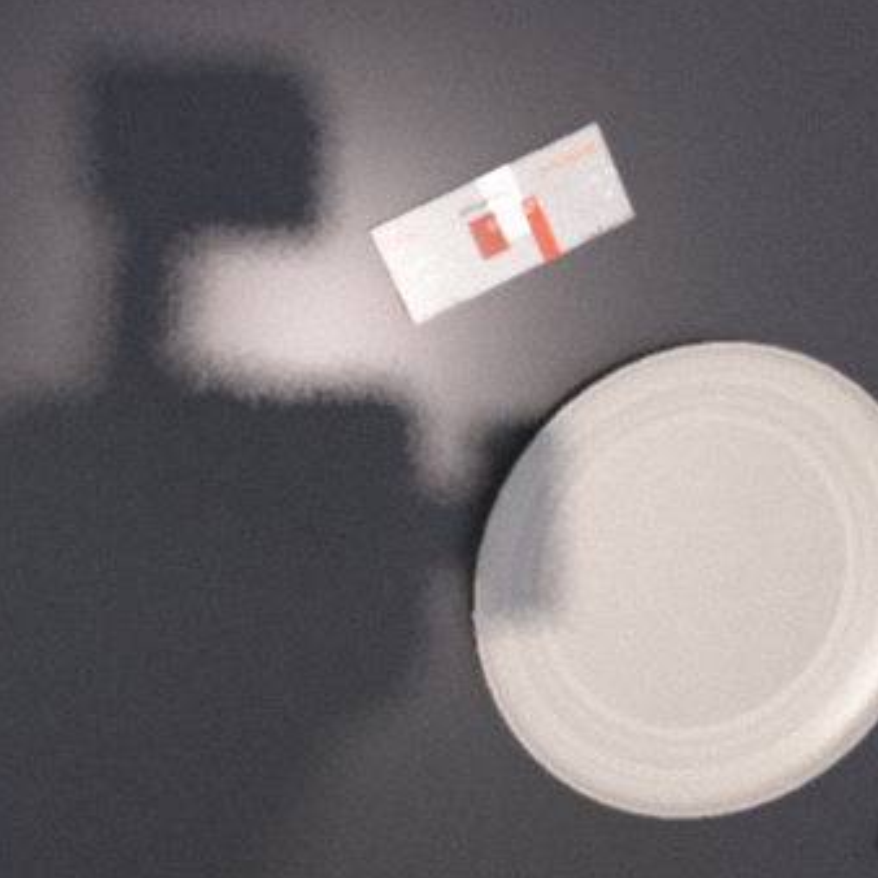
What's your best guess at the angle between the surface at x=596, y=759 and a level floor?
23 deg.
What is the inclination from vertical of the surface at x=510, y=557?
69 deg.
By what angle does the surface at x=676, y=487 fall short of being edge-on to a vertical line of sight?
90 deg.
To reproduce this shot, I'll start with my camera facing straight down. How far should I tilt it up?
12 deg.
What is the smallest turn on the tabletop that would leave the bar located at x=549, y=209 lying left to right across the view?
26 deg.
